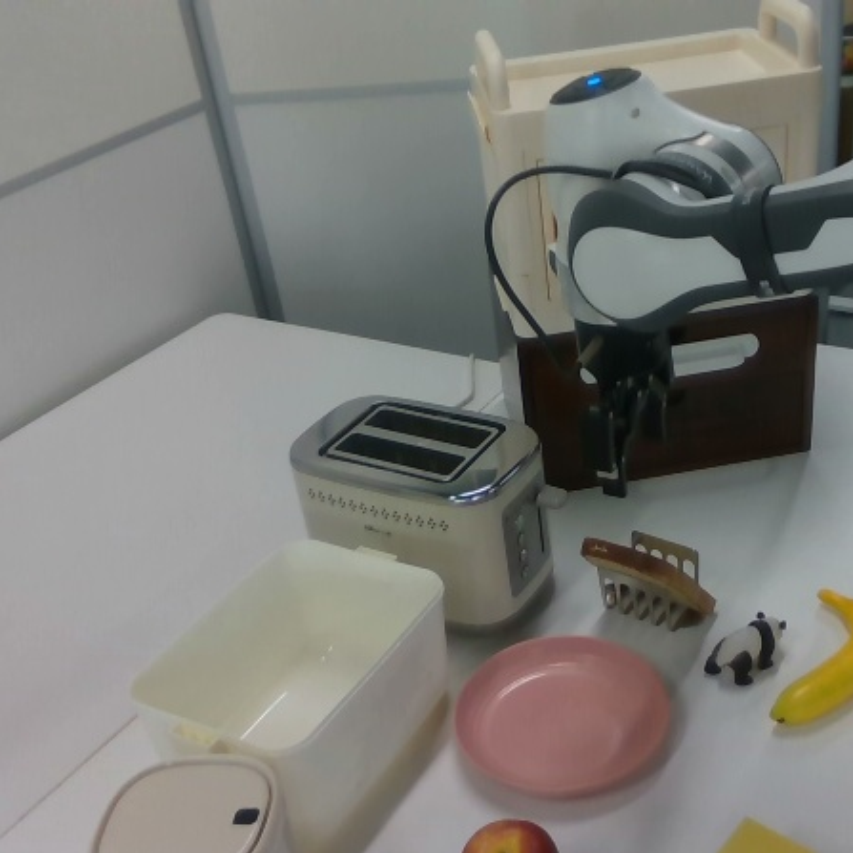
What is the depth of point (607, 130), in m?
0.82
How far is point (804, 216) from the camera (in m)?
0.68
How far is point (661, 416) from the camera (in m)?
1.06
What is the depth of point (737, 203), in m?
0.71
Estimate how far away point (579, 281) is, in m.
0.78
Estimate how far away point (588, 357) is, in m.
0.95
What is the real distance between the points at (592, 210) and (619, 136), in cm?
9.5
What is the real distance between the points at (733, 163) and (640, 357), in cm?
19.6
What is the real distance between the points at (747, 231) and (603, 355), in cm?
25.4
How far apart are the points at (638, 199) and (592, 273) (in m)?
0.06
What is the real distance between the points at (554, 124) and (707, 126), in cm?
10.9
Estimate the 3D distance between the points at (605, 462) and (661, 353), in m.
0.10
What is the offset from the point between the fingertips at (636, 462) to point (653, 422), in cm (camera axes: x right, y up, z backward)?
1.7, 3.7, -2.1
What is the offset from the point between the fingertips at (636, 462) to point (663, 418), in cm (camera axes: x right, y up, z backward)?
2.5, 4.0, -1.4
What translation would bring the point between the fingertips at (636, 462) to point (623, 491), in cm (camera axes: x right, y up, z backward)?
-1.5, -2.5, 4.2
